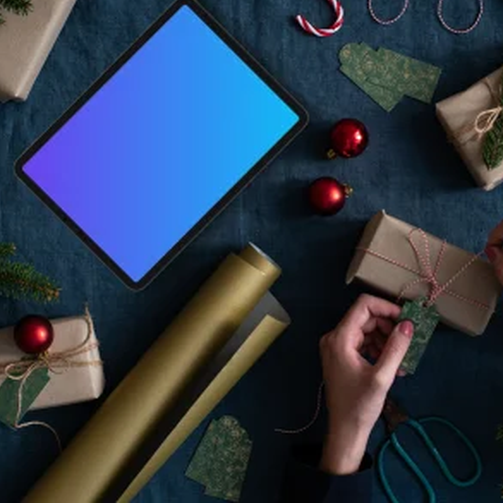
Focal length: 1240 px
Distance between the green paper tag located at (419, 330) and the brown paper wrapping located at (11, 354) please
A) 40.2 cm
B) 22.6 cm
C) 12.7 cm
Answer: A
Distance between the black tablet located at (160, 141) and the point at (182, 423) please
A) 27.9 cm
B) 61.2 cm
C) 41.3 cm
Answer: A
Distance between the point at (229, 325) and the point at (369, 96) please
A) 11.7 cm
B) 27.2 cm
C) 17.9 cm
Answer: B
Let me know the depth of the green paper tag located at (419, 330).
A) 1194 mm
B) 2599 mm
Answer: A
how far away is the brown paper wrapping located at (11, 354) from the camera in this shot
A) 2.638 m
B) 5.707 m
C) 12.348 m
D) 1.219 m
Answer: D
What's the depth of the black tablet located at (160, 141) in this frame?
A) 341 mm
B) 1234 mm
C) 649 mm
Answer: B
